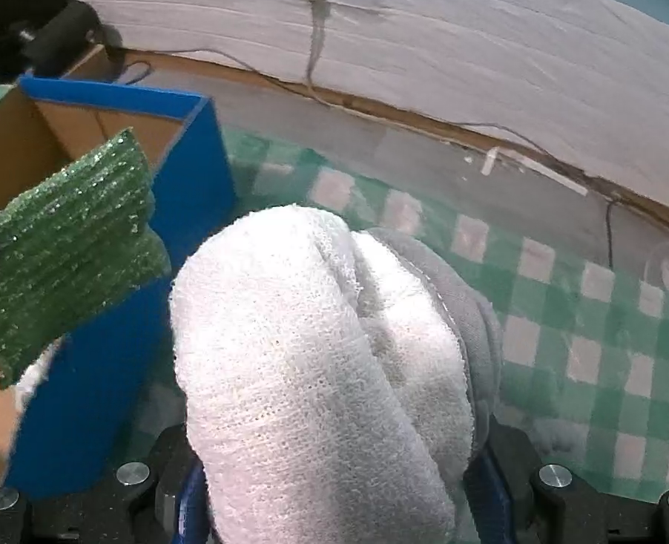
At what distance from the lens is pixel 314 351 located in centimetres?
6.3

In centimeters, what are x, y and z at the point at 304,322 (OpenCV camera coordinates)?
(-0.4, 0.7, 6.5)

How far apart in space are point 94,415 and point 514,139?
34.65 inches

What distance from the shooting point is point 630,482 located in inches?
10.87

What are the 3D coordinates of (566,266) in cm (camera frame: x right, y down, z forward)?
(18.9, -0.4, 34.1)

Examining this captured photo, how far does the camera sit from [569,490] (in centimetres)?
6.5

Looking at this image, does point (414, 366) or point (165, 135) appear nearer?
point (414, 366)

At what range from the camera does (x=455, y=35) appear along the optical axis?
718 millimetres

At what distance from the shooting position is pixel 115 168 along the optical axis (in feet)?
0.565

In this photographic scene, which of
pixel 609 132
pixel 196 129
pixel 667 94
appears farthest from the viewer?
pixel 609 132

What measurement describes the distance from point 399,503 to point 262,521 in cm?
2.2

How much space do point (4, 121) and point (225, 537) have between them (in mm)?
422

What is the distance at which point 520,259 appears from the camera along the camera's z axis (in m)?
0.345

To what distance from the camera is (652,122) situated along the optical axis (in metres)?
0.667

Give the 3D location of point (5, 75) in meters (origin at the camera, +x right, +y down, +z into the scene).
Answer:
(-0.821, -0.487, 0.844)

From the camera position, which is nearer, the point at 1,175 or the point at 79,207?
the point at 79,207

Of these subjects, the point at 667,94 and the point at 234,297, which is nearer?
the point at 234,297

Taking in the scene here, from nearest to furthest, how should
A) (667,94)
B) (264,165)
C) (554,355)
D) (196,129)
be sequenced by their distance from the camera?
(196,129)
(554,355)
(264,165)
(667,94)

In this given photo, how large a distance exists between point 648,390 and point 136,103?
0.469 metres

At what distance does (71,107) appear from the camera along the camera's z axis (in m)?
0.334

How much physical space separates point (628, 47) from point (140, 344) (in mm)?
802

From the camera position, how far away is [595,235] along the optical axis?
81.5 cm
